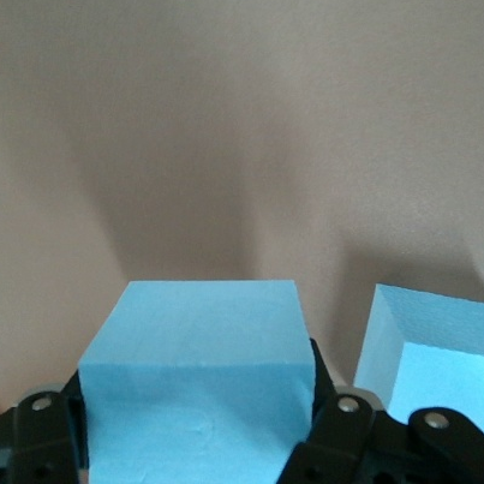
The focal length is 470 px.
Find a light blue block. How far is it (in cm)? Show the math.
Position in the image: (197, 372)
Edge pixels: (81, 382), (314, 382)
Apparent size = 314 - 81 = 233 px
Real size ≈ 5.9 cm
Depth = focal length * real size / apparent size = 470 * 5.9 / 233 = 11.9 cm
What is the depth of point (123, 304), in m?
0.153
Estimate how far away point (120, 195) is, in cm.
23.6
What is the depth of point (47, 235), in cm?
24.6
